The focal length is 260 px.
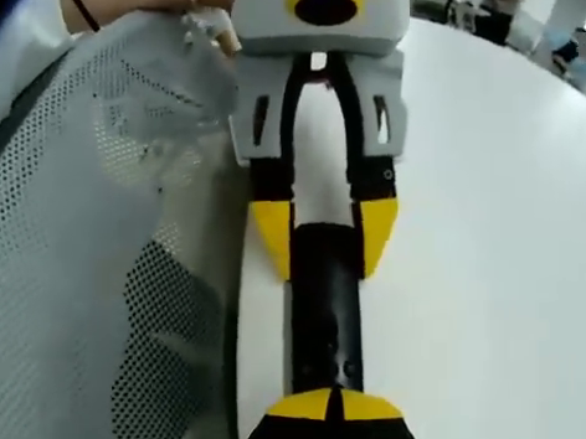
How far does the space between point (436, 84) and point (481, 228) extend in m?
0.226

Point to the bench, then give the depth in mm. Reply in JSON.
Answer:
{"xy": [517, 253], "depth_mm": 152}

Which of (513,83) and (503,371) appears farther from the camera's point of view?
(513,83)

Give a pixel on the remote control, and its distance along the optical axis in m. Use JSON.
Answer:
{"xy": [328, 314], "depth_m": 0.136}

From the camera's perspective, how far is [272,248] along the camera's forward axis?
0.150m

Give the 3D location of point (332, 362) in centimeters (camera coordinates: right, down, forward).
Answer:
(1.9, 7.4, 12.1)

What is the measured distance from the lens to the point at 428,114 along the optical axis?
0.791 ft

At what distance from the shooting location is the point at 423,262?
0.513 feet

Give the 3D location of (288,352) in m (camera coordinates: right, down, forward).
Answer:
(-0.004, 0.074, 0.133)

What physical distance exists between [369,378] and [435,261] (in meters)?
0.089

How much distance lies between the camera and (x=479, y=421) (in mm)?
95

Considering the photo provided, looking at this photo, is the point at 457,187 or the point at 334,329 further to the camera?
the point at 457,187

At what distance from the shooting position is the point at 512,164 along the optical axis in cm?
20.4

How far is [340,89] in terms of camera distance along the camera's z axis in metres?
0.137

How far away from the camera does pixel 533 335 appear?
0.117m

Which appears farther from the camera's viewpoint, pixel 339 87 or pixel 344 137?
pixel 344 137

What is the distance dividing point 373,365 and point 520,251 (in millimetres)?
155

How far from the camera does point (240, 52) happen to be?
0.118 meters

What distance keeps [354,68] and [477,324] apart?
17.1cm
